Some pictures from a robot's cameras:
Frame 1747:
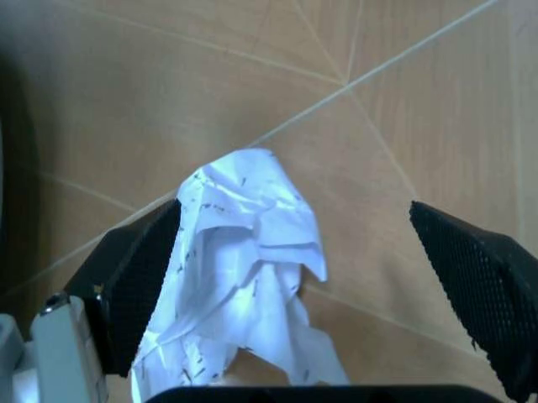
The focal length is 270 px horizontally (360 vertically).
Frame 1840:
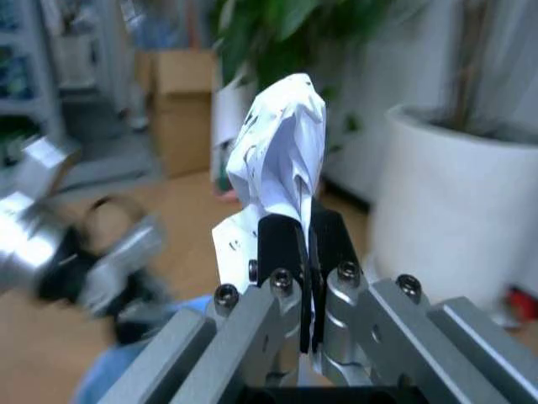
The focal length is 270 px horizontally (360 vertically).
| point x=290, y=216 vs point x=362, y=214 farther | point x=362, y=214 |
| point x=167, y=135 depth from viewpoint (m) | 1.590 |
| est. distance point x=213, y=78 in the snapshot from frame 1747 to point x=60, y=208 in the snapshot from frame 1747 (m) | 0.174 |
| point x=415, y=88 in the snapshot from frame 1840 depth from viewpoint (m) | 1.190 |
